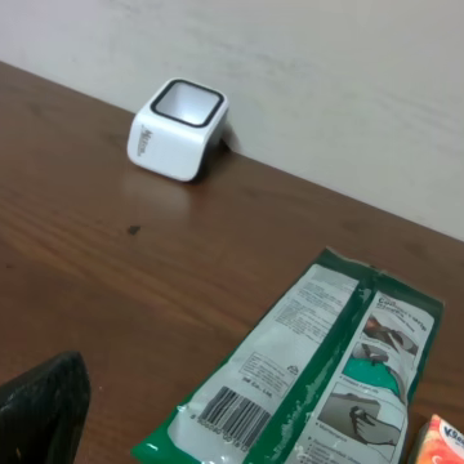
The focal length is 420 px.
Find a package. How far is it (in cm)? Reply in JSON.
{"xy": [302, 401], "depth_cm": 27.7}
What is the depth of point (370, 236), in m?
0.537
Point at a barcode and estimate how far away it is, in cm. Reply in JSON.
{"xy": [233, 416], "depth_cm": 25.3}
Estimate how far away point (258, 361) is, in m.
0.295
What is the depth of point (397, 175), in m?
0.588
